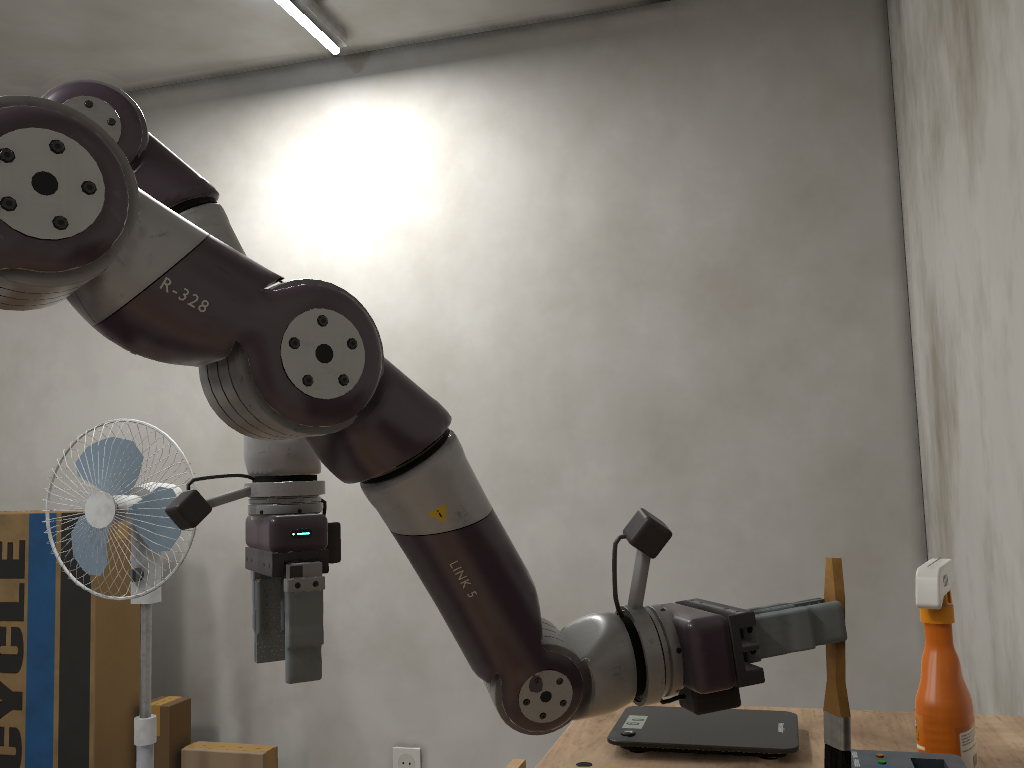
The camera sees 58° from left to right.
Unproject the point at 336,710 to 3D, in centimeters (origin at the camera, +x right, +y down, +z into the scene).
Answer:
(-50.3, 93.6, 266.9)

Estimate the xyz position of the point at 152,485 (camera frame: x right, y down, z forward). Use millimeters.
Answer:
(-879, 248, 2276)

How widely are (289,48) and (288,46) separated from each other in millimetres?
13

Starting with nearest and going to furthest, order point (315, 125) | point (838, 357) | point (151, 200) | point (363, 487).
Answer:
point (151, 200) → point (363, 487) → point (838, 357) → point (315, 125)

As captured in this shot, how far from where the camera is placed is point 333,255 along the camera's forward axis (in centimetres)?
279.4

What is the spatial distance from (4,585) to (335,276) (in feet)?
4.047

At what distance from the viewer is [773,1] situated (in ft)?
8.175

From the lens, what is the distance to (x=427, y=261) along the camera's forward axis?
2707mm

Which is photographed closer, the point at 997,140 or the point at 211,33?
the point at 997,140

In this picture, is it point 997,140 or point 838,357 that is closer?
point 997,140

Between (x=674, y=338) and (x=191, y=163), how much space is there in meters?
1.635

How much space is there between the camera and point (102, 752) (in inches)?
94.82

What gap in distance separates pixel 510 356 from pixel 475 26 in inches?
37.91

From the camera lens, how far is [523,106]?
266.5cm

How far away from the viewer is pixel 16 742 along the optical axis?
244.5cm

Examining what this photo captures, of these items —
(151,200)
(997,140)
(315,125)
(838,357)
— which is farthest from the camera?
(315,125)

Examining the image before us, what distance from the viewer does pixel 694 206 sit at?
250.5cm

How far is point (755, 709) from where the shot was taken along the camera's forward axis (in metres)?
1.277

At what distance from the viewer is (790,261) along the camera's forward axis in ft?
7.951

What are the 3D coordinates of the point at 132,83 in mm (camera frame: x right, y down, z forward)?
(-1221, -967, 2995)

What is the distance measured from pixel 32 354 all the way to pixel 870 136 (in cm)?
264.9

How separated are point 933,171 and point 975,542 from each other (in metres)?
0.749

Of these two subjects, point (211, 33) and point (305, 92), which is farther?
point (305, 92)
